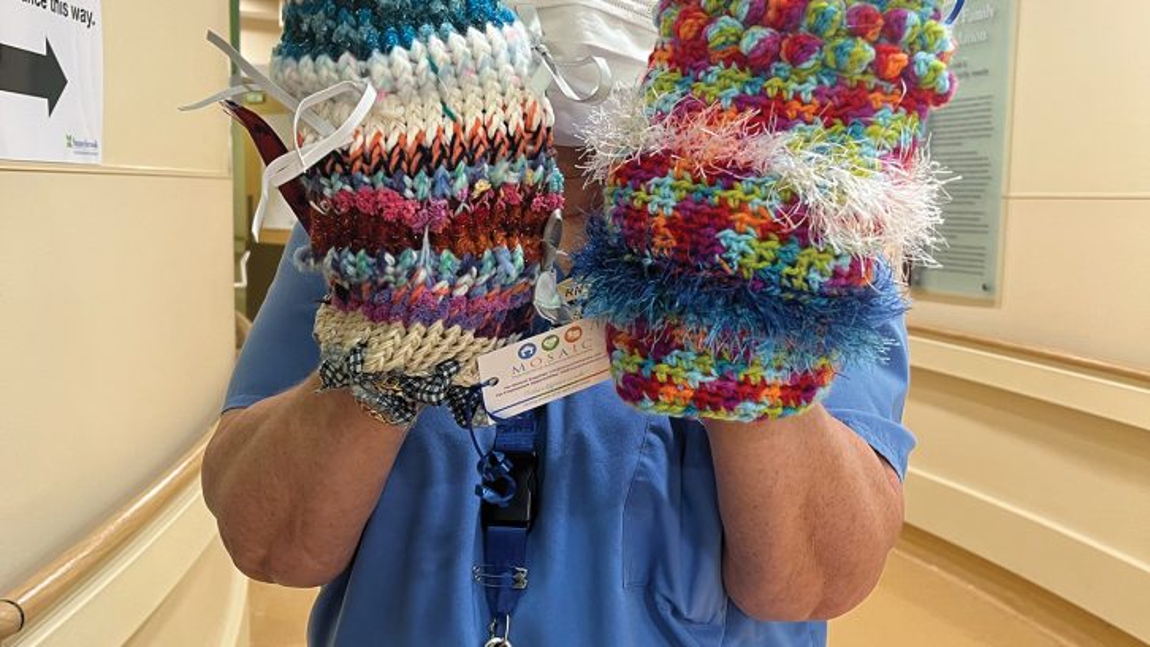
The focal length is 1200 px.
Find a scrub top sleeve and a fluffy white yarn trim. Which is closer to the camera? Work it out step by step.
Scrub top sleeve: pixel (279, 335), depth ~ 87.7 cm
Fluffy white yarn trim: pixel (799, 173), depth ~ 60.0 cm
Depths: 60.0 < 87.7
Closer: fluffy white yarn trim
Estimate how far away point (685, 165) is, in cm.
61.2
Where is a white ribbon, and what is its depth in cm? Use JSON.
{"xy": [300, 113], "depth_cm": 61.1}
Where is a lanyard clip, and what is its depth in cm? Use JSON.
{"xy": [512, 493], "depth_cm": 79.4}
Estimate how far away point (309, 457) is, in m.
0.748
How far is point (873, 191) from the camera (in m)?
0.602
